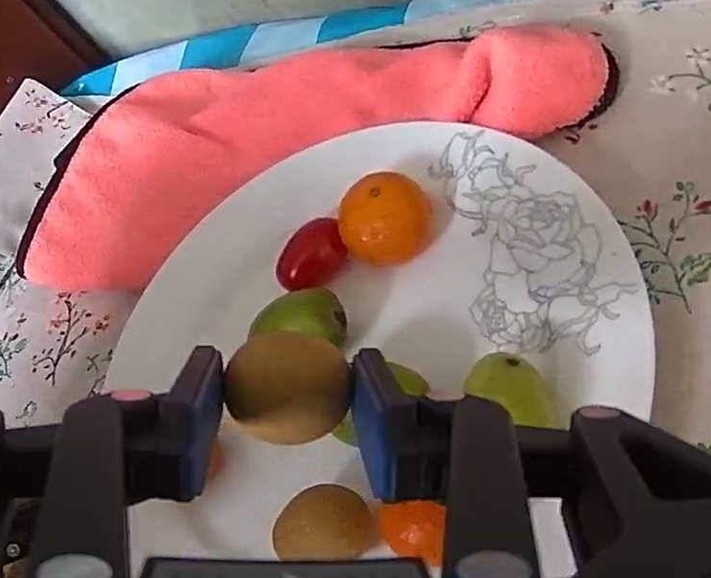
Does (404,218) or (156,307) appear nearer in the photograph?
(404,218)

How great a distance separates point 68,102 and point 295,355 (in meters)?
0.382

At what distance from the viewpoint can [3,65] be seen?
17.22 inches

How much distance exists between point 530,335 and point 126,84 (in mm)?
344

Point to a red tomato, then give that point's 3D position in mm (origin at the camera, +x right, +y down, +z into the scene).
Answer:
[312, 250], at (-15, -14, 253)

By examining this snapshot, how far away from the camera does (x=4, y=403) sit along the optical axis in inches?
13.00

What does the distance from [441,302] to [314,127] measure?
10.3 cm

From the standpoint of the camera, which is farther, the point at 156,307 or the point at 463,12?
the point at 463,12

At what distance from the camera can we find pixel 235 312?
277 mm

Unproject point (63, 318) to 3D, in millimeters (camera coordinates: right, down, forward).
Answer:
(-148, 18, 343)

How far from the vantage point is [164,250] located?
0.309m

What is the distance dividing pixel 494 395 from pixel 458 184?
91 mm

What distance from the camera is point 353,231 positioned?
24.5cm

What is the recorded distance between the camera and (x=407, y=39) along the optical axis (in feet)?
1.050

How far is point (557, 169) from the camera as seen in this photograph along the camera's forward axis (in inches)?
8.97

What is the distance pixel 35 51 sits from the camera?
45.9 centimetres

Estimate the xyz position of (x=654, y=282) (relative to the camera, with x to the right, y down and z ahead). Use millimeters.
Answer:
(95, 0, 212)

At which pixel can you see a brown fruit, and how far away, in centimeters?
[289, 387], 13.2 centimeters

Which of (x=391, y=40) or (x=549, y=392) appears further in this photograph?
(x=391, y=40)
